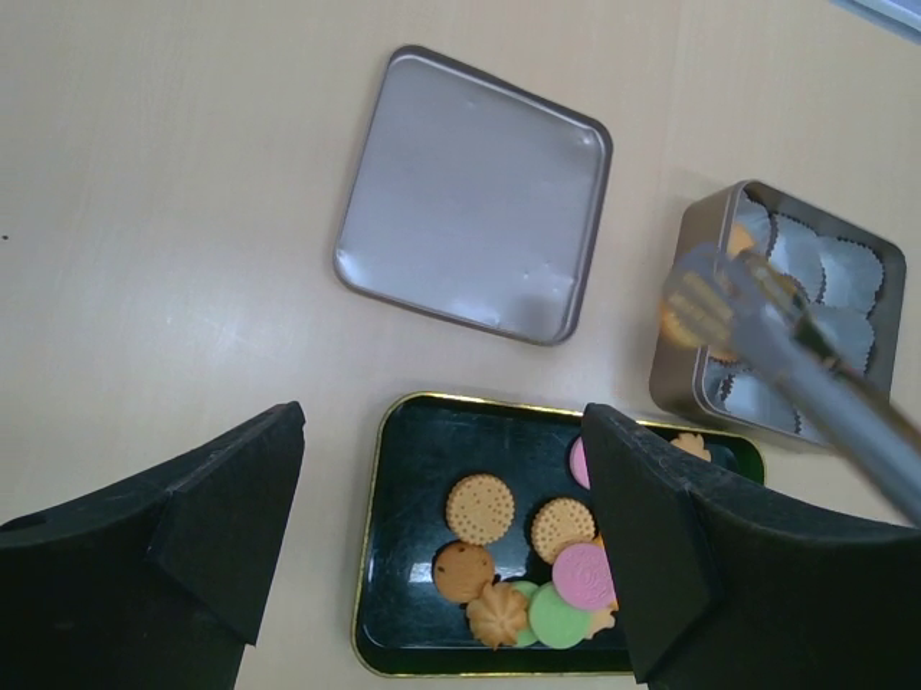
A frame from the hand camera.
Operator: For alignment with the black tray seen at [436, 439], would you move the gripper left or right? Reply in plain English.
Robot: With the gripper as reference, the black tray seen at [436, 439] sits to the left.
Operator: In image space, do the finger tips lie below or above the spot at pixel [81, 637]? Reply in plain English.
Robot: In the frame, the finger tips are above the spot at pixel [81, 637].
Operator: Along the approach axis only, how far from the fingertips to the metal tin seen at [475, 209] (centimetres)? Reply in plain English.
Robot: The axial distance from the jaws to the metal tin seen at [475, 209] is 26.0 cm.
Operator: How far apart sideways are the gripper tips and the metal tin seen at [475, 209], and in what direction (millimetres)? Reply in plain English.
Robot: Compared with the fingertips, the metal tin seen at [475, 209] sits off to the side by 15 mm right.
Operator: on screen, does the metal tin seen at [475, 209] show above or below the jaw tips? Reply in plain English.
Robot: The metal tin seen at [475, 209] appears above the jaw tips in the image.
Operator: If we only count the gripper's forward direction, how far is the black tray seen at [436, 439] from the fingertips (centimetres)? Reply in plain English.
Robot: The black tray seen at [436, 439] lies ahead of the gripper tips, along the gripper axis, by 11.8 cm.
